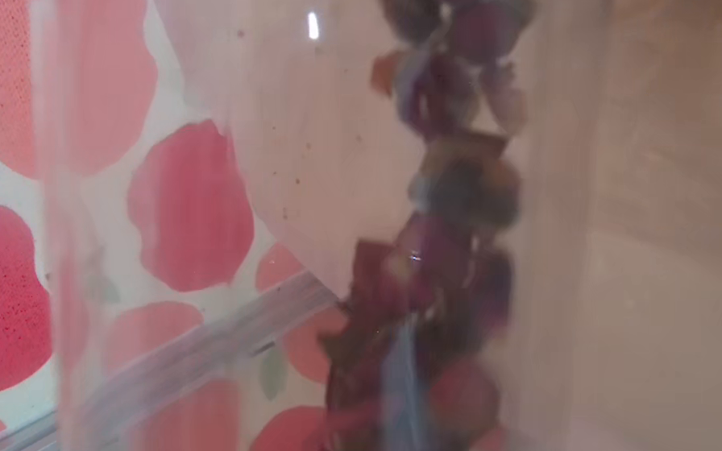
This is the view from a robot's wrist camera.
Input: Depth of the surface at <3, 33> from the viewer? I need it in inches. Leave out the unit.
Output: 13.3
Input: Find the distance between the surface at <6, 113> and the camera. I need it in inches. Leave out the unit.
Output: 14.2
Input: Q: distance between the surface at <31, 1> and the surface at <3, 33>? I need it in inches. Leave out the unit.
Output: 1.1
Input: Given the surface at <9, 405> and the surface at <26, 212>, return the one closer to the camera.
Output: surface at <26, 212>
